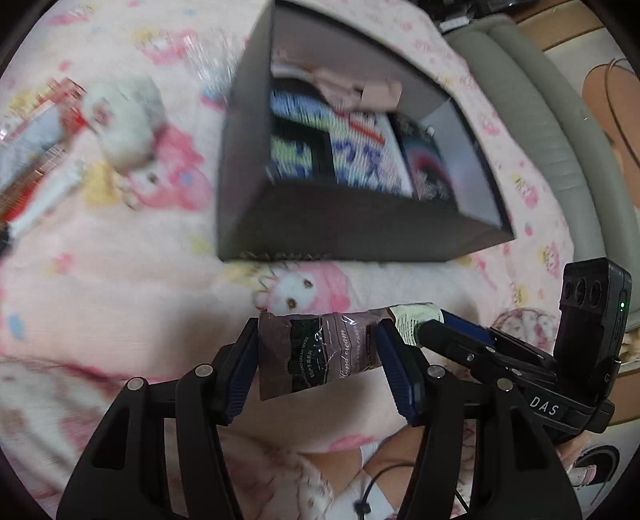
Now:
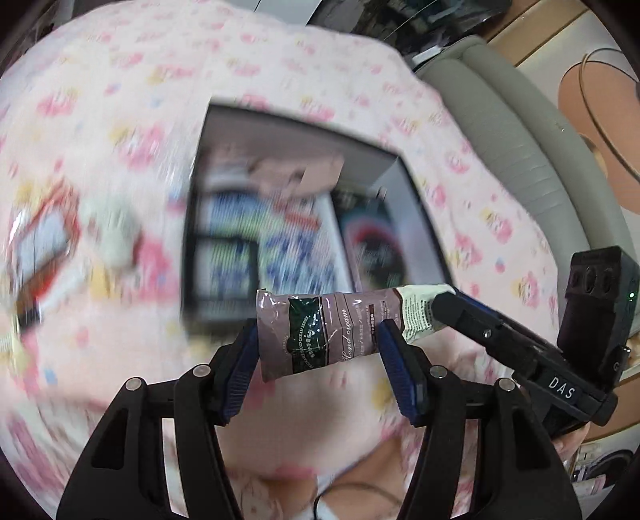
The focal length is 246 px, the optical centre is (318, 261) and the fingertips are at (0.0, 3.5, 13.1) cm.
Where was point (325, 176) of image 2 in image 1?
[385, 97]
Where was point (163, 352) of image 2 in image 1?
[184, 278]
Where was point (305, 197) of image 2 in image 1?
[366, 111]
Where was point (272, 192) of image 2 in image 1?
[333, 98]
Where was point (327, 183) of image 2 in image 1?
[388, 104]
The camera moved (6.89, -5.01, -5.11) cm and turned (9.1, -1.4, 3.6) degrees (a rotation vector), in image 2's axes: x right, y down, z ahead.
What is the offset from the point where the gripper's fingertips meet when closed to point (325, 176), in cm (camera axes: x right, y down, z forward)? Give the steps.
Match in image 1: (385, 97)
Lens distortion: too large to triangulate
Depth ≈ 32.9 cm
Right of the camera ≈ 1.0 cm
Down from the camera ≈ -11.9 cm
From the fingertips = (right, down, depth) - fingertips = (1.0, -11.9, 32.9) - (0.0, 3.5, 13.1) = (1.0, -15.4, 19.8) cm
Between the fingers? no
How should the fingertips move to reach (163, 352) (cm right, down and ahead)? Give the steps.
Match in image 1: (184, 278)
Lens distortion: too large to triangulate
Depth ≈ 19.7 cm
Right of the camera ≈ -15.4 cm
Down from the camera ≈ 9.0 cm
From the fingertips = (right, down, depth) - fingertips = (-15.4, 9.0, 19.7) - (0.0, 3.5, 13.1) = (-15.4, 5.5, 6.6) cm
Between the fingers? no
